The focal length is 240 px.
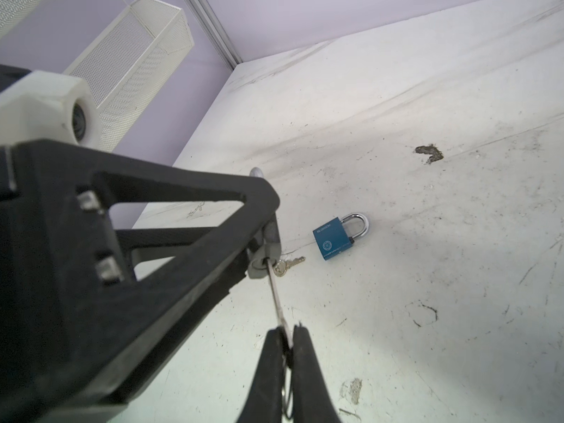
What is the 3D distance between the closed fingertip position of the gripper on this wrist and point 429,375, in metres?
0.17

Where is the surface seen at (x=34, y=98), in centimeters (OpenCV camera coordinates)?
(-10.3, -4.4, 9.9)

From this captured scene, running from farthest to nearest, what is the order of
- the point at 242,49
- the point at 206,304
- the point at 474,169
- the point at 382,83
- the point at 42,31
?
1. the point at 242,49
2. the point at 42,31
3. the point at 382,83
4. the point at 474,169
5. the point at 206,304

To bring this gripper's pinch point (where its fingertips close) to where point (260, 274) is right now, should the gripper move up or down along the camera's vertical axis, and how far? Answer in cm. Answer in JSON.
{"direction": "up", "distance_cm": 2.0}

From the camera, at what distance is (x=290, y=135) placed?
410 millimetres

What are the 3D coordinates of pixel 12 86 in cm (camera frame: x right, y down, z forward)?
(-11.2, -4.9, 9.9)

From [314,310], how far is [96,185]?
0.23 meters

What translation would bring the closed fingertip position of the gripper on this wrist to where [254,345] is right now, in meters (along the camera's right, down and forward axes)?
(-0.031, 0.092, 0.174)

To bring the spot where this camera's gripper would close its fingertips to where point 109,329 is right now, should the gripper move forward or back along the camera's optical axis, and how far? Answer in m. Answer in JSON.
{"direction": "back", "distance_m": 0.045}

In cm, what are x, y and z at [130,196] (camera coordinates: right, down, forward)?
(-5.3, -0.5, 8.3)

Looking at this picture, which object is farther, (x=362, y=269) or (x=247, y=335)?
(x=247, y=335)

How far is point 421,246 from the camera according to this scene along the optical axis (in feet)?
0.77

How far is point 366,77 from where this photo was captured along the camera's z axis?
0.39 meters

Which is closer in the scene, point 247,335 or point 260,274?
point 260,274

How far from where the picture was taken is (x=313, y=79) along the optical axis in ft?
1.49

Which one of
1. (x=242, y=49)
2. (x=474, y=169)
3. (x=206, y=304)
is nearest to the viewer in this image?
(x=206, y=304)

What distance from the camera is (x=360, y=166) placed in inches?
12.27

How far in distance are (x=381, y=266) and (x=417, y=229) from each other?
0.168 ft

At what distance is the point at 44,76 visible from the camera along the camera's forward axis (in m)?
0.11

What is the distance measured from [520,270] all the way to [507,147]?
121 millimetres

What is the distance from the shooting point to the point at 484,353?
0.593 ft

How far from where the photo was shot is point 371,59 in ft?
1.31

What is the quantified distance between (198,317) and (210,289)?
0.037 feet

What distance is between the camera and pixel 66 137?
0.355 feet

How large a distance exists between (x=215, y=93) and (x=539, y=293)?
2.381ft

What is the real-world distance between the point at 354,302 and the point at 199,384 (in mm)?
200

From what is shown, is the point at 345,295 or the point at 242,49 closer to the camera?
the point at 345,295
